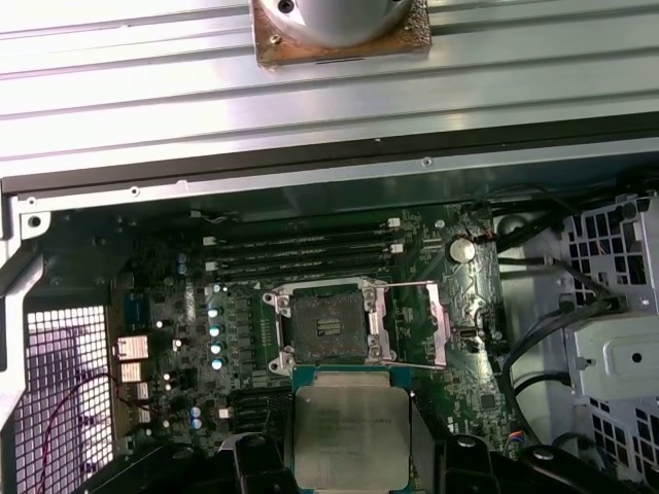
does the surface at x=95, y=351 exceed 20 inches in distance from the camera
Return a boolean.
False
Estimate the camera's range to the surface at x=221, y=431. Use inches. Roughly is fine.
13 inches
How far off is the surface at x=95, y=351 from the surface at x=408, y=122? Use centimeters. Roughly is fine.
31 centimeters
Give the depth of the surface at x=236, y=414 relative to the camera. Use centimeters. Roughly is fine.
32 centimeters
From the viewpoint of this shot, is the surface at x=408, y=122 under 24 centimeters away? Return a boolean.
False
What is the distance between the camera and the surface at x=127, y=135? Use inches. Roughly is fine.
14 inches
